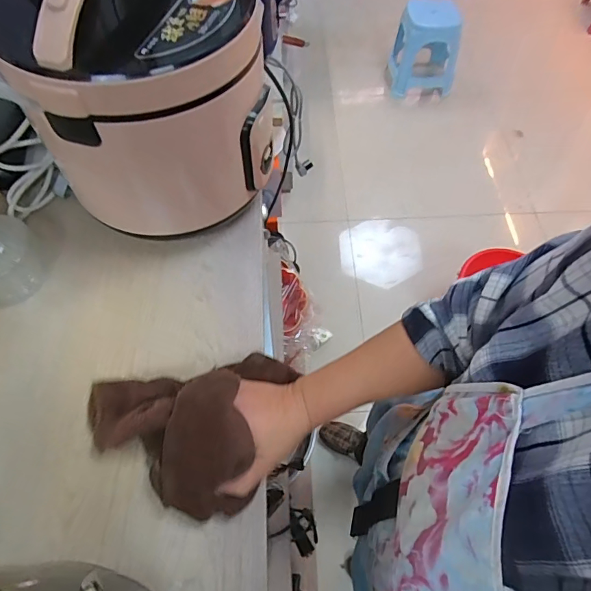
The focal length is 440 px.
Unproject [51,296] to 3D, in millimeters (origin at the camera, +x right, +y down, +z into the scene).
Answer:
(-318, 1, 580)

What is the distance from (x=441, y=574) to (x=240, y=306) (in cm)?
39.9

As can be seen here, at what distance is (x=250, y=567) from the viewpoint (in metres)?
0.441

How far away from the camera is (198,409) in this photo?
1.436 ft

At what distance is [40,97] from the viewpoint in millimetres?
405

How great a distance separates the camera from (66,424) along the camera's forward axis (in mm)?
507

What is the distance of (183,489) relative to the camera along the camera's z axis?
1.414 feet

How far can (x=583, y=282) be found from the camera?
0.226 meters

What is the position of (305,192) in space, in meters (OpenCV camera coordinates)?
(0.044, -0.431, 1.829)

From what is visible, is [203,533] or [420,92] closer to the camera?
[203,533]

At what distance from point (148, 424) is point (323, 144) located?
1801 millimetres

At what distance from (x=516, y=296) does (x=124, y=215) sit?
449 millimetres

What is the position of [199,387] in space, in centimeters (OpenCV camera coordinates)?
(-9.9, 9.5, 45.3)

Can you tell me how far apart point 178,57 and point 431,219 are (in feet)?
5.129

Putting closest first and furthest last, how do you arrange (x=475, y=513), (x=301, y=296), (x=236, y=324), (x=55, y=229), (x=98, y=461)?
1. (x=475, y=513)
2. (x=98, y=461)
3. (x=236, y=324)
4. (x=55, y=229)
5. (x=301, y=296)

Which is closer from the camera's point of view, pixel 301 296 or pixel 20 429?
pixel 20 429

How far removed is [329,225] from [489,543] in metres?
1.630

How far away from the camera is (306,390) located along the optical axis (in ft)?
1.530

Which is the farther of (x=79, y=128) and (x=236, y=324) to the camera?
(x=236, y=324)

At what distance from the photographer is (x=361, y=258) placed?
1.723 m

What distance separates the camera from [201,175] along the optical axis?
62.1 cm

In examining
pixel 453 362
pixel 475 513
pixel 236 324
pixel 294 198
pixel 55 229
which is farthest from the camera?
pixel 294 198

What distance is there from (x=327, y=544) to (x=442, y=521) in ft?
3.629
